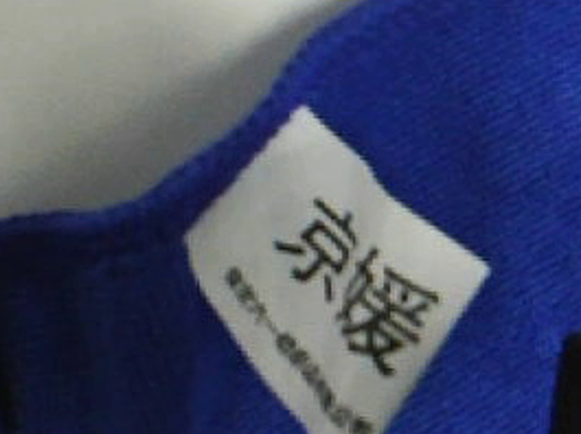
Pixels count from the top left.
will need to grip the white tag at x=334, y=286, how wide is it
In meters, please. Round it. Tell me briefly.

Around 0.03m, I'd say.

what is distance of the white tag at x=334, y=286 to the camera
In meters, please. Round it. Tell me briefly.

About 0.13m.

